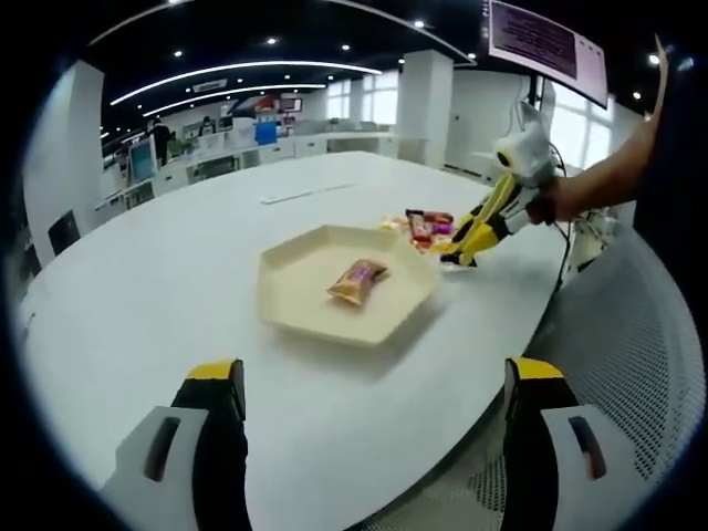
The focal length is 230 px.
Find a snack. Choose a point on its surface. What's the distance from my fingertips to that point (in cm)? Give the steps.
Where the fingertips would meet: pixel (364, 354), depth ≈ 12.4 cm
Snack: pixel (355, 284), depth ≈ 25.5 cm
Forward = object depth − fingertip depth = 25.5 − 12.4 = 13.1 cm
Right of the fingertips ≈ -1.2 cm
Down from the fingertips ≈ -2.7 cm
Total distance = √(forward² + right² + down²) = √(13.1² + (-1.2)² + (-2.7)²) = 13.4 cm
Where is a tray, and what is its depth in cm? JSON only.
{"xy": [299, 270], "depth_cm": 30.1}
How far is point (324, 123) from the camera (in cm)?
372.7
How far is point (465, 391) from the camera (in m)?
0.173
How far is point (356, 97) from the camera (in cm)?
514.3
